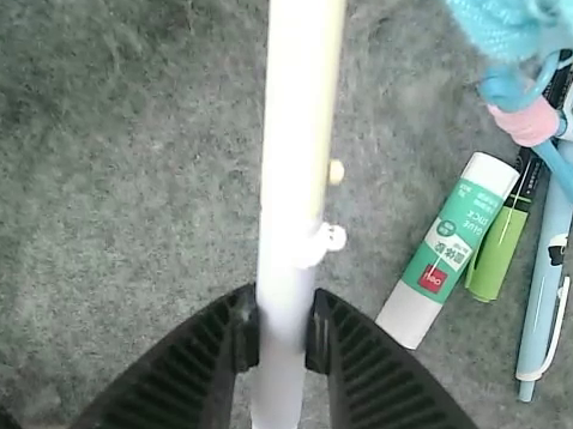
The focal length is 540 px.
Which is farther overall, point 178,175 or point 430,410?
point 178,175

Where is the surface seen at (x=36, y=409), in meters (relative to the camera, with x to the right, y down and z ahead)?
(-0.102, 0.080, 0.228)

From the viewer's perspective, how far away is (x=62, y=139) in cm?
21.2

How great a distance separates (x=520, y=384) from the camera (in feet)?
0.77

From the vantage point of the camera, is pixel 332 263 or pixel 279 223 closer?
pixel 279 223

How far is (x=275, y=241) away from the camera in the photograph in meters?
0.12

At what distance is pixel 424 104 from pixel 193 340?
0.472ft

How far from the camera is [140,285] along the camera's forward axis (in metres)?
0.22

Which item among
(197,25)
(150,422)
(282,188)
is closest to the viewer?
(150,422)

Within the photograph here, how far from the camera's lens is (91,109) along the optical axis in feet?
0.69

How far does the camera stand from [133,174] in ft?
0.70

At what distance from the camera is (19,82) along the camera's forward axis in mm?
208

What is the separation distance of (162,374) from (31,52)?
0.15 meters

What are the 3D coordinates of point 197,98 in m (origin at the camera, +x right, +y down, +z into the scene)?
(-0.034, -0.044, 0.210)

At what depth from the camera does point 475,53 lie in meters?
0.21

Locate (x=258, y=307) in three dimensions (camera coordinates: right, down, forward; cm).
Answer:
(-0.7, 2.2, 12.9)

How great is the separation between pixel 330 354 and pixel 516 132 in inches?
5.18

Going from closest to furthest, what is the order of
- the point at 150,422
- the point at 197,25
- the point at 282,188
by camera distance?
1. the point at 150,422
2. the point at 282,188
3. the point at 197,25

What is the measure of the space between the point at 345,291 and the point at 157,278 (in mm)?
77

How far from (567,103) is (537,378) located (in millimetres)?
117

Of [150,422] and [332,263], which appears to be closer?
[150,422]

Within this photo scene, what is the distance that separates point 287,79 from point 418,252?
133mm

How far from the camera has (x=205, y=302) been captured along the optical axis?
223mm
